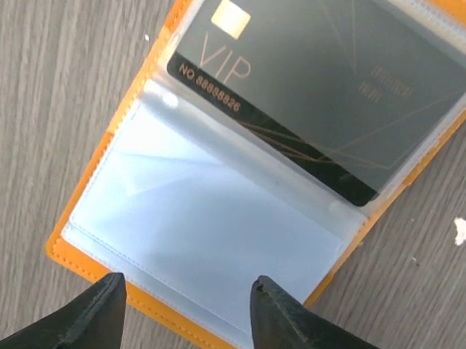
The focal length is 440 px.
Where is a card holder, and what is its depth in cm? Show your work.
Location: (228, 193)
Endpoints: (161, 32), (378, 216)
Span in the image = √((378 − 161)² + (216 − 32)²) = 285 px
Real span ≈ 10.0 cm
Distance from the camera = focal length × real span ÷ span in the image = 440 × 10.0 ÷ 285 = 15.4 cm
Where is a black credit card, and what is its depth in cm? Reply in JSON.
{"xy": [306, 57], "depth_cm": 14.1}
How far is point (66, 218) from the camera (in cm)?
17.2
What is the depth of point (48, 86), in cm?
16.6
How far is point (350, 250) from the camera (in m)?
0.164
